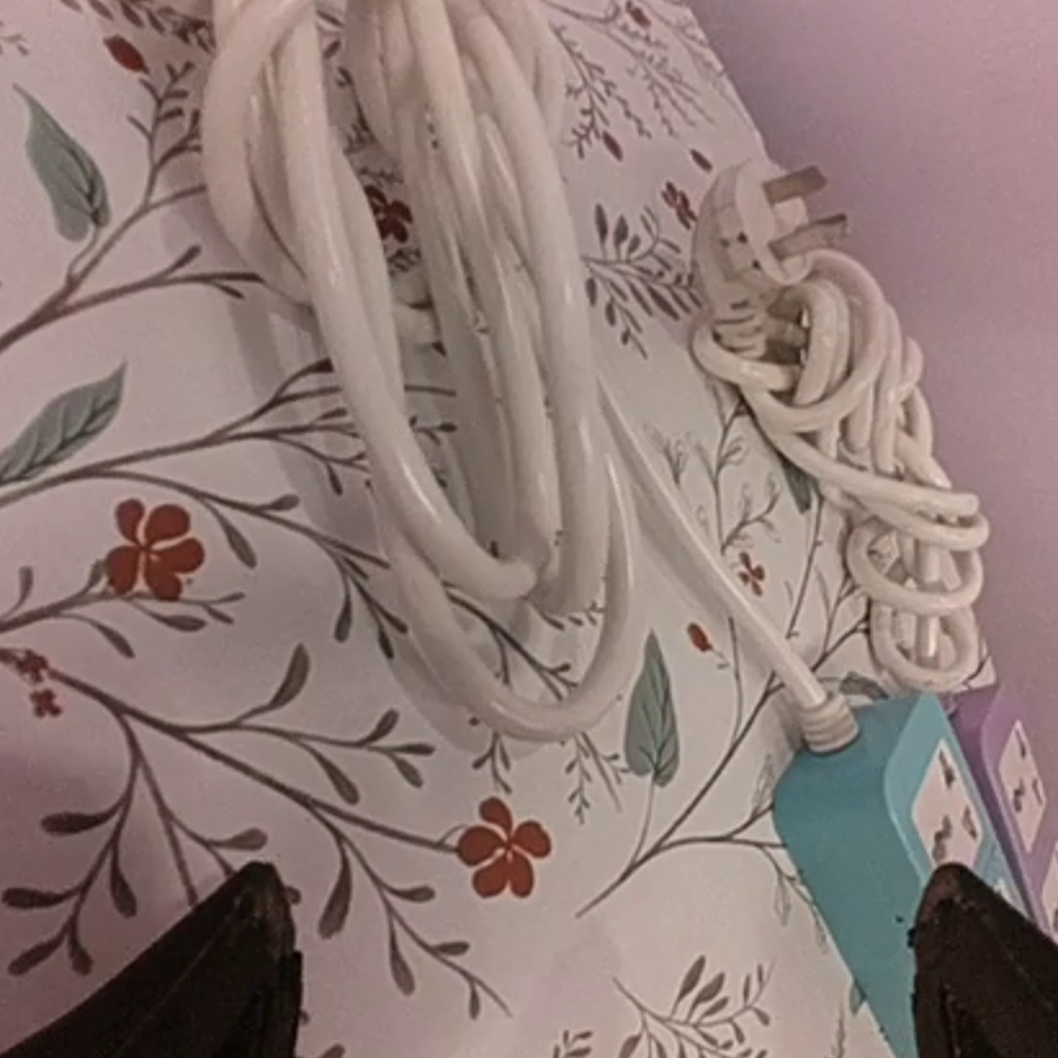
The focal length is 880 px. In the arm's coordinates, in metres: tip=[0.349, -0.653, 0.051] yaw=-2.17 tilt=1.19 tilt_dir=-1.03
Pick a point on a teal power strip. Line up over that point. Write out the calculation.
Teal power strip: at (876, 812)
Where the gripper would land: (391, 926)
Gap right in the image ≈ 0.104 m
Gap up in the image ≈ 0.027 m
Image right, in the arm's axes = (cos(yaw), sin(yaw)) = (cos(-2.17), sin(-2.17)) = (-0.564, -0.826)
Image up, in the arm's axes = (-sin(yaw), cos(yaw)) = (0.826, -0.564)
Move = gap right * image right + gap up * image up = 0.104 * (-0.564, -0.826) + 0.027 * (0.826, -0.564) = (-0.036, -0.101) m
Target = tip + move = (0.349, -0.653) + (-0.036, -0.101) = (0.313, -0.754) m
Distance to move = sqrt((-0.036)^2 + (-0.101)^2) = 0.107 m
Lined up before moving (within 0.02 m)? 0.107 >= 0.02, so no
